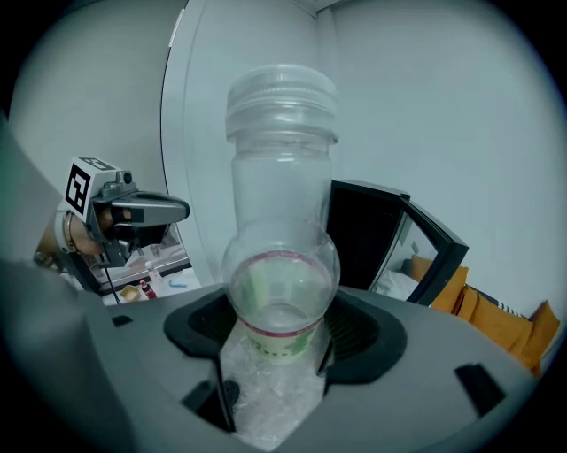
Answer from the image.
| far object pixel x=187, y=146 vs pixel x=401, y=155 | pixel x=401, y=155 |
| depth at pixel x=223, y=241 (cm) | 74.4 |
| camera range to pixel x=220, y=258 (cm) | 76.5 |
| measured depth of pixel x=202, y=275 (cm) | 72.4 |
